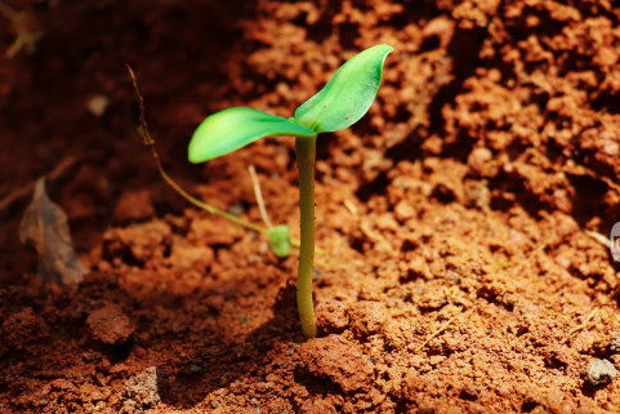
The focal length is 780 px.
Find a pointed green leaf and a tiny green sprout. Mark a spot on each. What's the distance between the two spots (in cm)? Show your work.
Pointed green leaf: at (239, 132), depth ~ 14.3 cm
Tiny green sprout: at (306, 132), depth ~ 14.8 cm
Difference across the image ~ 1.2 cm
Depth difference = 14.8 - 14.3 = 0.5 cm
Straight-line distance = sqrt(difference across the image**2 + depth difference**2) = sqrt(1.2**2 + 0.5**2) = 1.3 cm
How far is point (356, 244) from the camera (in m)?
0.201
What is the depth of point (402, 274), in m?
0.187
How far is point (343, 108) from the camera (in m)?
0.155
